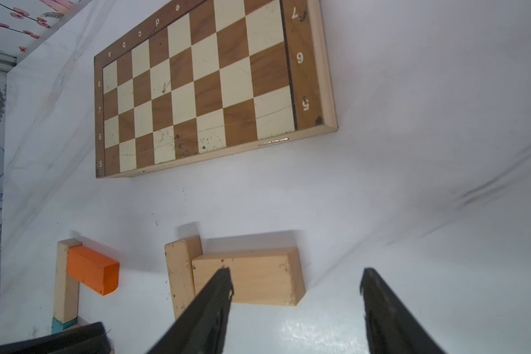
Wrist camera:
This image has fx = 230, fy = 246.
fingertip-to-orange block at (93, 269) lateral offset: left: 0.220 m
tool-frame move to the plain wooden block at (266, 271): left: 0.019 m, down: 0.042 m, forward: 0.037 m
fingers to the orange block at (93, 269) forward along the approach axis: 0.104 m
